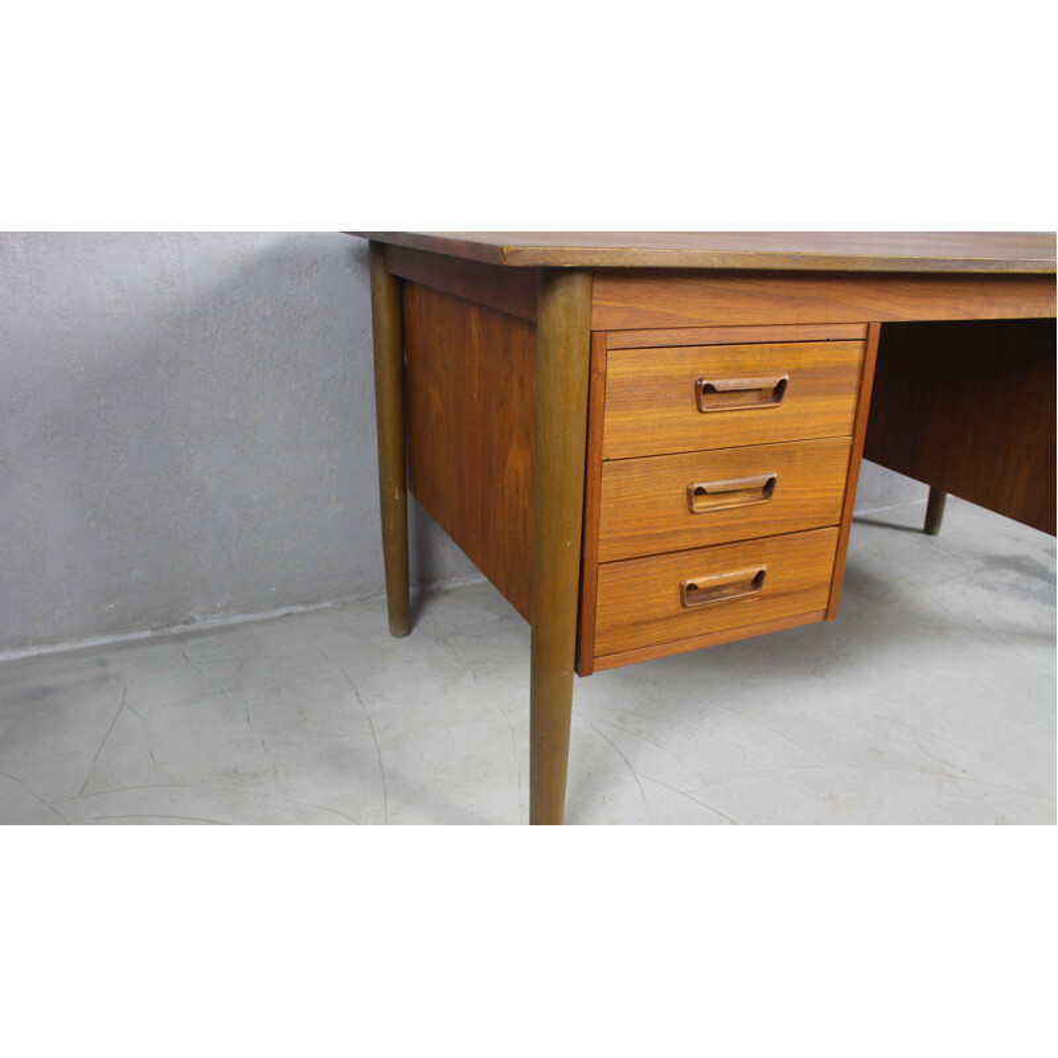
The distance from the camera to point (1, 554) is 233 cm.
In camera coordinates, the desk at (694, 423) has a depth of 173 cm.
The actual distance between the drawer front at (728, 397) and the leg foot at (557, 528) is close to 30 cm.
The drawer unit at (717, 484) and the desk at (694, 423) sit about 10 cm from each other.
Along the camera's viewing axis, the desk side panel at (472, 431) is 201 cm out.
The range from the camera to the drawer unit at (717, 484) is 179 cm.
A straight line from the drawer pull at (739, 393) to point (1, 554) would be 136 cm long.
